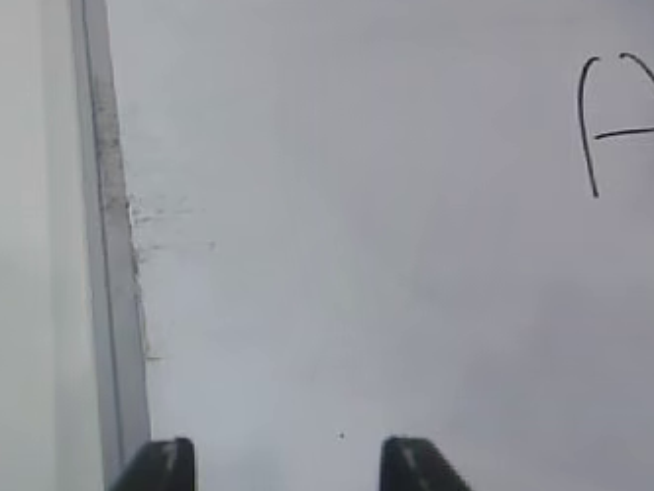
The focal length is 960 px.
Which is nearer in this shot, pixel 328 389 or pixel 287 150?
pixel 328 389

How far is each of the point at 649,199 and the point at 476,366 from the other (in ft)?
0.413

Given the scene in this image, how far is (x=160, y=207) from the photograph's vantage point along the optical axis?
1.328 ft

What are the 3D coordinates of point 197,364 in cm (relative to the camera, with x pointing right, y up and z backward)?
(-4.8, -4.4, -35.7)

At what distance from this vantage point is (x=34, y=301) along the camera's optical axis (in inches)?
14.78

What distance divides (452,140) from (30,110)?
0.196 metres

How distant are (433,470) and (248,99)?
0.360m

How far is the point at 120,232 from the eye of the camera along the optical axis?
1.294 ft

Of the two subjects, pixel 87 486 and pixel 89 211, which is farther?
pixel 89 211

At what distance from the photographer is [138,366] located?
0.355m

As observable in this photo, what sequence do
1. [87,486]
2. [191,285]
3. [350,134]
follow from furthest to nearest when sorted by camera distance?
1. [350,134]
2. [191,285]
3. [87,486]

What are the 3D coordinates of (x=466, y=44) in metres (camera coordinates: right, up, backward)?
(0.070, 0.101, -0.493)

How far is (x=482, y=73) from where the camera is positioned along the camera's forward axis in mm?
480

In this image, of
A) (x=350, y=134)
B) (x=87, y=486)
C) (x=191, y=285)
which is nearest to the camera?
(x=87, y=486)

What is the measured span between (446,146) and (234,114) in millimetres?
98

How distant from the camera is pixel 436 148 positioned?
1.454 feet

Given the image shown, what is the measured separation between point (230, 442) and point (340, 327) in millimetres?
66

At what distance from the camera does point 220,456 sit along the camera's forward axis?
334mm

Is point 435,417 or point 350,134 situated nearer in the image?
point 435,417

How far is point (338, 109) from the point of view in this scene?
0.454 m

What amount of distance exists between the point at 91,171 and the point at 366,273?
0.129 m

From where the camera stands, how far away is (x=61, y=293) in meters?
0.380

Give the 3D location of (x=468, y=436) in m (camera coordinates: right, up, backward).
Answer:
(0.051, -0.069, -0.350)
